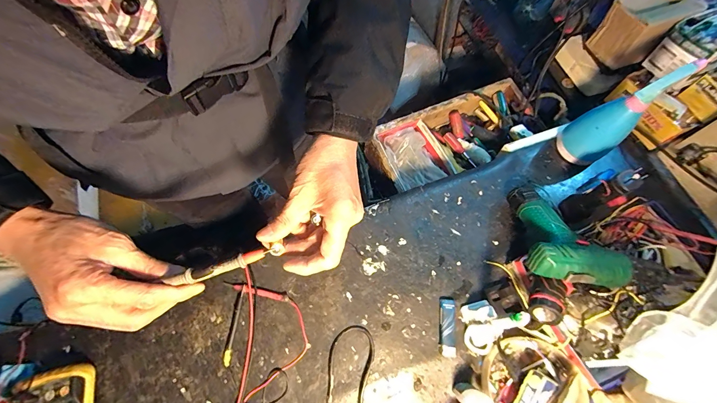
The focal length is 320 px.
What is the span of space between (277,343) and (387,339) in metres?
0.170

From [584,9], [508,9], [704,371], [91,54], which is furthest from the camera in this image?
[508,9]

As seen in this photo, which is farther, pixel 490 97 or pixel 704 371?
pixel 490 97

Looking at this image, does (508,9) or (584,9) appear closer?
(584,9)

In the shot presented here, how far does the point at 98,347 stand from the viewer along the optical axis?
0.491 meters

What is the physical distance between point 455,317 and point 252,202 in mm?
580

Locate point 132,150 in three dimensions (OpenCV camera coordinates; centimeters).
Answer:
(-27.3, -6.1, 38.4)

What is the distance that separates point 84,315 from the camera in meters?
0.266

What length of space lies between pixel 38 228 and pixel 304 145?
342 millimetres

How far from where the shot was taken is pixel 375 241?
21.74 inches

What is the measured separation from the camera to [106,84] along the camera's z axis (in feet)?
0.740

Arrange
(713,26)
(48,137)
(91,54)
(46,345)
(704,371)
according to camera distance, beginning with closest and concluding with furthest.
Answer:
(91,54), (704,371), (48,137), (46,345), (713,26)

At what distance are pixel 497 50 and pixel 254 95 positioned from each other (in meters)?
0.905

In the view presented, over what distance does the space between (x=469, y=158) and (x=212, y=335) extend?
2.013ft

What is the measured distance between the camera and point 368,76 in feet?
1.043

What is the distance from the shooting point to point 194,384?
474 millimetres

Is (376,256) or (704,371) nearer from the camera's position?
(704,371)

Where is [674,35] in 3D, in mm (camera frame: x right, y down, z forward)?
(542, -286, 547)

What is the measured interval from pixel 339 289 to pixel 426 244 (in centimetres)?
16.7

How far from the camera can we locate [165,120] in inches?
14.24

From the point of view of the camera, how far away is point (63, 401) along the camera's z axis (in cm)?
43.5

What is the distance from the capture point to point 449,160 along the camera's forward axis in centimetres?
71.5

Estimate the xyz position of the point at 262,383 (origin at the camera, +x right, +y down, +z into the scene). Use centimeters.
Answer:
(-14.2, 26.9, 46.9)
